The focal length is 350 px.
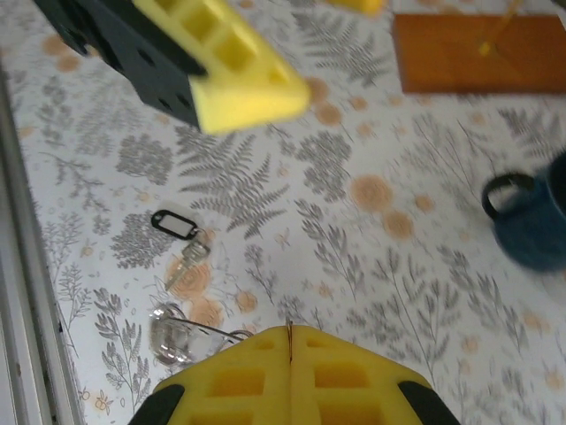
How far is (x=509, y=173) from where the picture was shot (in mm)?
274

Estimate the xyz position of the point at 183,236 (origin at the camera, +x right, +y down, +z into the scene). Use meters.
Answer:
(-0.096, 0.023, 0.325)

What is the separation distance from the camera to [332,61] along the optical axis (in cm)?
42.6

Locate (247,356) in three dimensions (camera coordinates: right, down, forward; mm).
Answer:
(-8, 31, 74)

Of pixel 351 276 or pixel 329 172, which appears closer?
pixel 351 276

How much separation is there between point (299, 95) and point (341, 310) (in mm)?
232

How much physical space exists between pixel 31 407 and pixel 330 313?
0.827ft

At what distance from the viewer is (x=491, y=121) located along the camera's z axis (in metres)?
0.390

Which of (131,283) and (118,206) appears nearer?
(131,283)

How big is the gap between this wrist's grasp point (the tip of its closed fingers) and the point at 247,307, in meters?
0.218

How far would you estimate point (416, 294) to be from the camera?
30.9cm

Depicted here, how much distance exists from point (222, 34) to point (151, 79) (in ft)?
0.097

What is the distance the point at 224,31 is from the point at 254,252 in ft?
0.786

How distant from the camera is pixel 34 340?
29.7cm

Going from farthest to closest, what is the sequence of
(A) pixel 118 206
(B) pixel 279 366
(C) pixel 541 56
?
(C) pixel 541 56 > (A) pixel 118 206 > (B) pixel 279 366

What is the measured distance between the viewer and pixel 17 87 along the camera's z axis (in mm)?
406

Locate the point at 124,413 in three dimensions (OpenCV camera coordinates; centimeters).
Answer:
(-12.7, 15.8, 26.9)

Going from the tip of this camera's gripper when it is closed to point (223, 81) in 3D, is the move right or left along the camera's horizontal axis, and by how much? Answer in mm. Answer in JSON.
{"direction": "left", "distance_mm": 20}

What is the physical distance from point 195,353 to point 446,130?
1.128 feet

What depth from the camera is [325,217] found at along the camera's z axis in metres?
0.340

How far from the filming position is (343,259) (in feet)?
1.056

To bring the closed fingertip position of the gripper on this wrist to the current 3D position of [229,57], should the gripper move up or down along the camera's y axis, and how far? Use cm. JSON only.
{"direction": "up", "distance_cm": 8.4}

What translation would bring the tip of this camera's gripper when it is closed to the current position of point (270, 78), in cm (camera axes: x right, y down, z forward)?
(-0.6, -7.8, 1.6)

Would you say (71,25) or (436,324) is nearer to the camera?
(71,25)

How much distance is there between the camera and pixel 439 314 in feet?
0.991

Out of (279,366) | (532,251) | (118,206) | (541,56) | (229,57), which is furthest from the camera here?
(541,56)

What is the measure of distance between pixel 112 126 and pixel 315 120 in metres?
0.227
